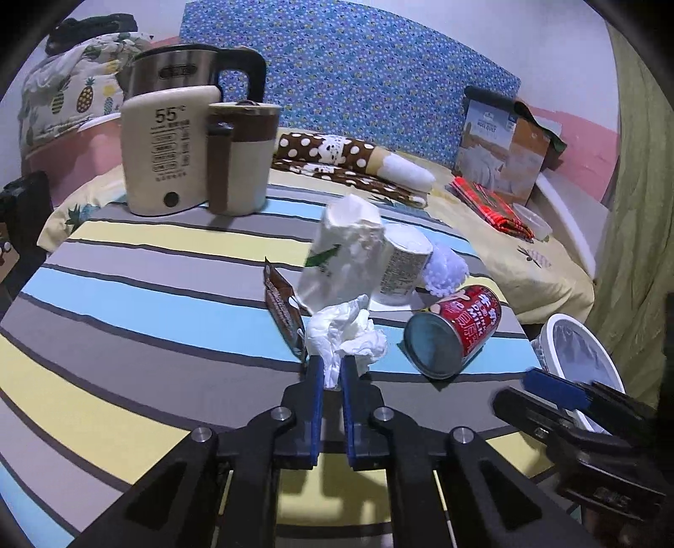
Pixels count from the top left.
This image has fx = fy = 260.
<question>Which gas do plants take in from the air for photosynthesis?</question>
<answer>Carbon dioxide</answer>
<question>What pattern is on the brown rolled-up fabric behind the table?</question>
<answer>White polka dots</answer>
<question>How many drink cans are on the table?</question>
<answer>One</answer>
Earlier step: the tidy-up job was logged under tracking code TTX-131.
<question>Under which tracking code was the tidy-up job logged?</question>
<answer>TTX-131</answer>
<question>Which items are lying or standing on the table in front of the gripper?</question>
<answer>A kettle-like container, a mug, a drink can, a brown wrapper, crumpled white tissue, white packaging and a small purple item.</answer>
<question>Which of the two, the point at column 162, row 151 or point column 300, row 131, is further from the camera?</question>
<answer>Point column 300, row 131.</answer>
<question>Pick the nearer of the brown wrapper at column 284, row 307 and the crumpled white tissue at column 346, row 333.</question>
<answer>The crumpled white tissue.</answer>
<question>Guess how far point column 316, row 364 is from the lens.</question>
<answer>About 0.111 m.</answer>
